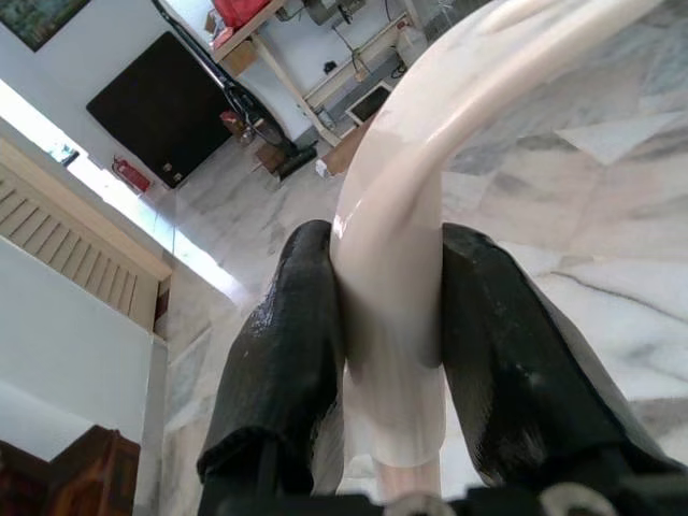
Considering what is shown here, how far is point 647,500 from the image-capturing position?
8.2 cm

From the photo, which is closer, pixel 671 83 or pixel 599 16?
pixel 599 16

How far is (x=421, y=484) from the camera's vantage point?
112 mm

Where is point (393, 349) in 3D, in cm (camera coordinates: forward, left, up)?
(8.1, -0.9, -1.8)

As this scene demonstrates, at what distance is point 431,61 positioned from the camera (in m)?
0.07

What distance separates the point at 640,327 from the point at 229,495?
90.5cm

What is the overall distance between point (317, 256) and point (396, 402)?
39 millimetres

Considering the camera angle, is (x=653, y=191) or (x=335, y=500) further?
(x=653, y=191)

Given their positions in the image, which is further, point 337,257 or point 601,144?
point 601,144

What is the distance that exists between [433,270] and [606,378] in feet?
0.12

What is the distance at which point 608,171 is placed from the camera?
1015 mm

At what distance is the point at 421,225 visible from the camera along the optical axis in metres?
0.07

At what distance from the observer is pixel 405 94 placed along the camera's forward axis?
0.07 metres

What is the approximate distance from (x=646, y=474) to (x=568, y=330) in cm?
2.4

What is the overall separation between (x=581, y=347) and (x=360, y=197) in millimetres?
42

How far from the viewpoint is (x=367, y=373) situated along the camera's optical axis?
87mm

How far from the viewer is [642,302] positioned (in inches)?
31.44

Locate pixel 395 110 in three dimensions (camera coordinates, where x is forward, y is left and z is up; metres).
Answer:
(0.065, -0.008, 0.021)

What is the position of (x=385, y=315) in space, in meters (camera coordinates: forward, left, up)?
(0.075, -0.007, -0.011)

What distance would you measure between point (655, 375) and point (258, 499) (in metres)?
0.86

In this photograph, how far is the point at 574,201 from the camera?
3.348ft
